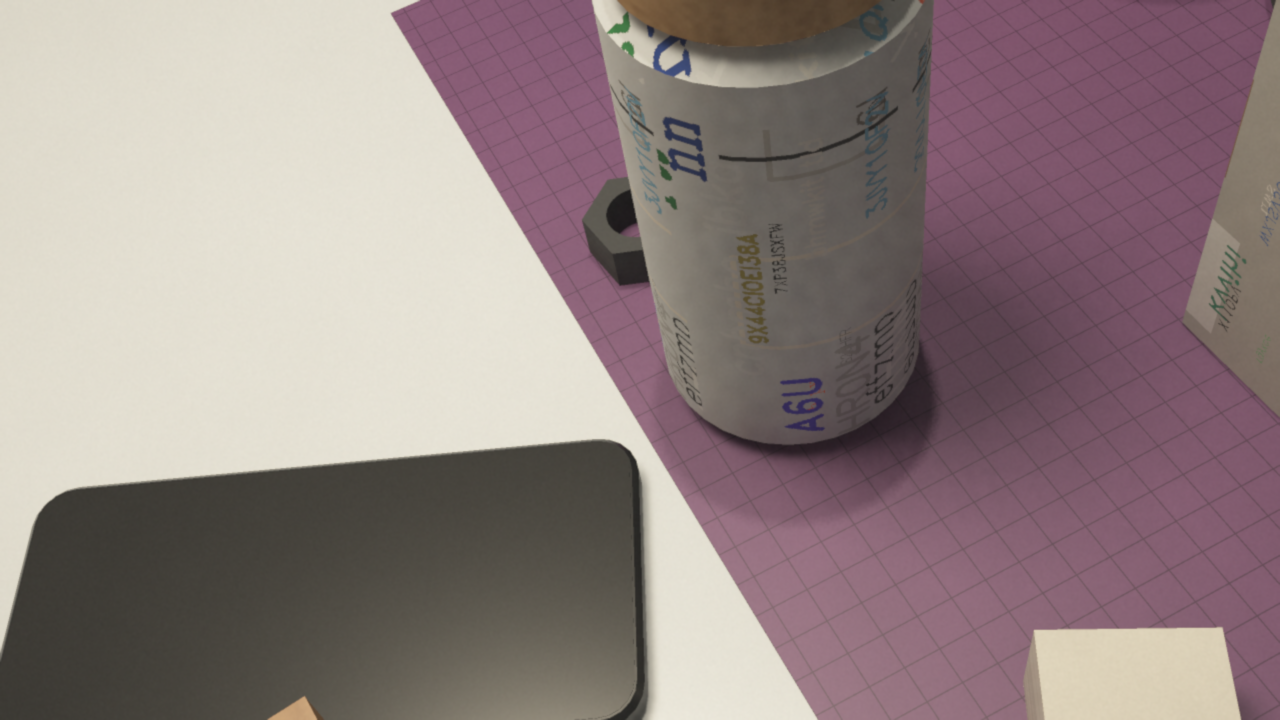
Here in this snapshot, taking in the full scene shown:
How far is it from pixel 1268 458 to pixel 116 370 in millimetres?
288

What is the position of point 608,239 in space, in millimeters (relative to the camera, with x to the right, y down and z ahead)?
(-8, -31, 367)

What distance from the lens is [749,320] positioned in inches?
11.63

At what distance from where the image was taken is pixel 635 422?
0.351 meters

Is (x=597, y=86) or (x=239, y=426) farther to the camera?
(x=597, y=86)

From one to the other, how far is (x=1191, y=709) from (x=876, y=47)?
0.445ft

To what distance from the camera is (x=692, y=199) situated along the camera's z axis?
0.270 m

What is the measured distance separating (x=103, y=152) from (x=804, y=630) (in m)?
0.262

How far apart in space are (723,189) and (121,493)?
177mm

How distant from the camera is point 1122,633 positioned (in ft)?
0.906

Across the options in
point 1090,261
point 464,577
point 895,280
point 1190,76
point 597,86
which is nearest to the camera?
point 895,280

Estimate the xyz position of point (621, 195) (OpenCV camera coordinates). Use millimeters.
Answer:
(-5, -43, 376)

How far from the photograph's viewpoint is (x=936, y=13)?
41.8 centimetres

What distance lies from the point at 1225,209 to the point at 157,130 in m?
0.303

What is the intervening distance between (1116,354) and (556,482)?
0.450ft

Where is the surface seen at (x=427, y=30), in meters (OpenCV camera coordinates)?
(-0.066, -0.102, 0.443)

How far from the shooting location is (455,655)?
1.024ft

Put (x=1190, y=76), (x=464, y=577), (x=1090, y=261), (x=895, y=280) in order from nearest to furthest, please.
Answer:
1. (x=895, y=280)
2. (x=464, y=577)
3. (x=1090, y=261)
4. (x=1190, y=76)

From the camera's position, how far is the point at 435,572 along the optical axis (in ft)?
1.065

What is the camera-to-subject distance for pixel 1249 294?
31.4 centimetres

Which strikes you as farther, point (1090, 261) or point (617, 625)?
point (1090, 261)

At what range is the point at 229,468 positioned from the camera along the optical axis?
359mm

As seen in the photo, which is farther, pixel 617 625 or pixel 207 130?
pixel 207 130
